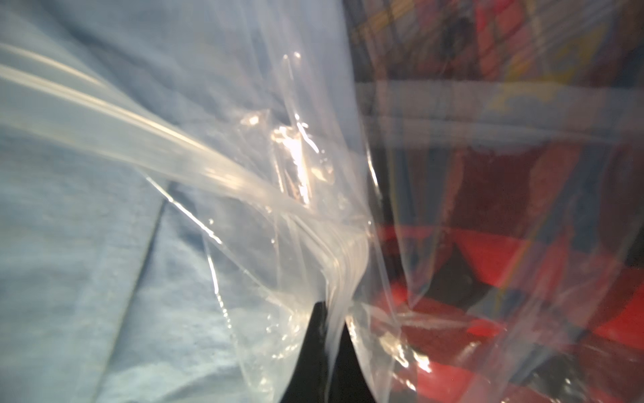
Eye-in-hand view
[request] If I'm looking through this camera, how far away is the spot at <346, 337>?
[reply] 2.9 inches
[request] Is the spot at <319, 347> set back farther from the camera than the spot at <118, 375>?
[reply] No
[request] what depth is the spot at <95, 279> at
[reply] 3.7 inches
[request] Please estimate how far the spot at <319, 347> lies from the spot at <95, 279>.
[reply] 3.8 inches
